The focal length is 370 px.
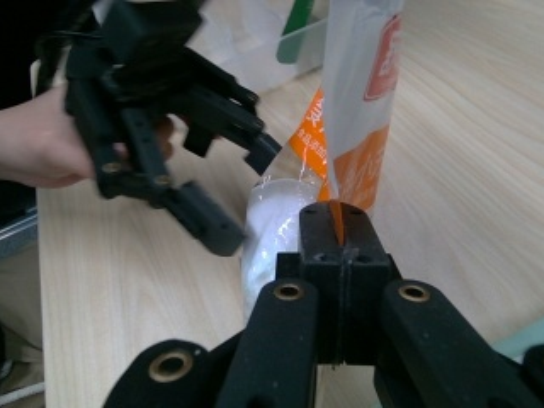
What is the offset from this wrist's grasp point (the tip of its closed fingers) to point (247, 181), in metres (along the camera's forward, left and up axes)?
(0.190, 0.034, 0.025)

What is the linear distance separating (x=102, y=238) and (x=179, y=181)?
75 mm

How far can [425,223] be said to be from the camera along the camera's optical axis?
0.790 feet

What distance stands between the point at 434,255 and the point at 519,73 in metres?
0.20

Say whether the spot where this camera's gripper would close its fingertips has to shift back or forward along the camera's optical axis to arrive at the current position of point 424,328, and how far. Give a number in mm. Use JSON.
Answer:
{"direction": "back", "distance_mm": 53}

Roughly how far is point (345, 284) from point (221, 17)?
0.42 metres

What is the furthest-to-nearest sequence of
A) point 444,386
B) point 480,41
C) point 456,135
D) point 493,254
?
point 480,41 → point 456,135 → point 493,254 → point 444,386

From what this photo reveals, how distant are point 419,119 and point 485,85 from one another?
2.77 inches

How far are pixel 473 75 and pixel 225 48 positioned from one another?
0.27m

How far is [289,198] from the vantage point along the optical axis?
0.556 ft

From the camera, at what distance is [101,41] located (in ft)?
0.60

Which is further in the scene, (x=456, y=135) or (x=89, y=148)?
(x=456, y=135)

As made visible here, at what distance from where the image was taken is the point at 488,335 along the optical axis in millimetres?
191

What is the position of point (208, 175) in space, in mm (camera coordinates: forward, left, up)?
(315, 53, 24)

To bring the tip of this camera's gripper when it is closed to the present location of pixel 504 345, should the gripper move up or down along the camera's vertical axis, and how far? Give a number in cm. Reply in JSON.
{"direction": "down", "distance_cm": 6.5}

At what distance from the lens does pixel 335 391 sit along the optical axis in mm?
193

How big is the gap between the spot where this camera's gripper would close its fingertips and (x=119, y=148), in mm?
121

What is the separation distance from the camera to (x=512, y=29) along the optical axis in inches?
13.75

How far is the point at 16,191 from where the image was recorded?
122.9 cm

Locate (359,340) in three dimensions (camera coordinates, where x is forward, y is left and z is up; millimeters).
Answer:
(77, -19, -29)

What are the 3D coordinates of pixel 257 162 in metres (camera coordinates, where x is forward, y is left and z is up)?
(0.229, 0.008, 0.026)

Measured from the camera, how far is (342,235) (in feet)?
0.28

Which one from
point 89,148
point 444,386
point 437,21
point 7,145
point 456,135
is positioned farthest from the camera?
point 437,21

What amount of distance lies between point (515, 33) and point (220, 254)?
36.3 centimetres

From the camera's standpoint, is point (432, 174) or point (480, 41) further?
point (480, 41)

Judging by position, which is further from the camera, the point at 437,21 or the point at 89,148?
the point at 437,21

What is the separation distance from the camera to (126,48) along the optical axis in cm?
17.9
